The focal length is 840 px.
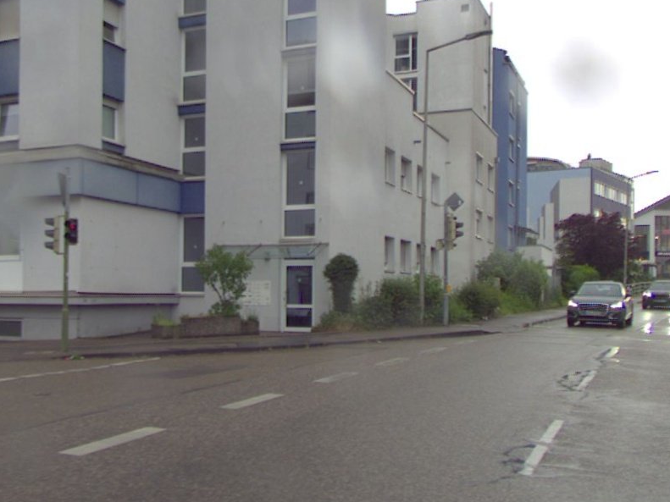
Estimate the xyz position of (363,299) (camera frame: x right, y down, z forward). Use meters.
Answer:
(0.76, 1.33, 24.28)

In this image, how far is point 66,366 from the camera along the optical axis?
1490 cm

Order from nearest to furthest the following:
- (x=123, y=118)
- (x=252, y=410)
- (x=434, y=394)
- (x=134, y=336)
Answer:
(x=252, y=410)
(x=434, y=394)
(x=134, y=336)
(x=123, y=118)

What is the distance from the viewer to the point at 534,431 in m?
8.52

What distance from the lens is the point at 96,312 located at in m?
22.9

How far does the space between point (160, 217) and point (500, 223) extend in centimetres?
3194

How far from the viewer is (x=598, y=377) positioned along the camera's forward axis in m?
13.5

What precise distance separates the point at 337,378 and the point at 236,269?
9.40 meters

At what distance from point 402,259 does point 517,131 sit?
81.9 ft

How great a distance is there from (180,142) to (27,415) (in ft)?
63.7

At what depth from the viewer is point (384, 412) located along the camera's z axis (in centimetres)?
942

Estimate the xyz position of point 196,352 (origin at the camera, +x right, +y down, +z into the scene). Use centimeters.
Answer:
(-303, 214, 1801)

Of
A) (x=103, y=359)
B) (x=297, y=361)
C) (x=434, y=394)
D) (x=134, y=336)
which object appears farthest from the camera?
(x=134, y=336)

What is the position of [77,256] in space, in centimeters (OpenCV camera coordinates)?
(-695, 13, 2205)

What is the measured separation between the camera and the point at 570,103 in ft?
186

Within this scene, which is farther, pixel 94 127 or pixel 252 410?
pixel 94 127

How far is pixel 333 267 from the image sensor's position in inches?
939

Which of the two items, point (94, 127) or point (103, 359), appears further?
point (94, 127)

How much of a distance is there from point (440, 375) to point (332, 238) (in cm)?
1228

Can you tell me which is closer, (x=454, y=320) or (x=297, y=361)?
(x=297, y=361)

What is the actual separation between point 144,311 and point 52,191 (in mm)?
4891

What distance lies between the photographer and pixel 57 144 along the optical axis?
2243 cm

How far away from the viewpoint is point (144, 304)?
2523 cm
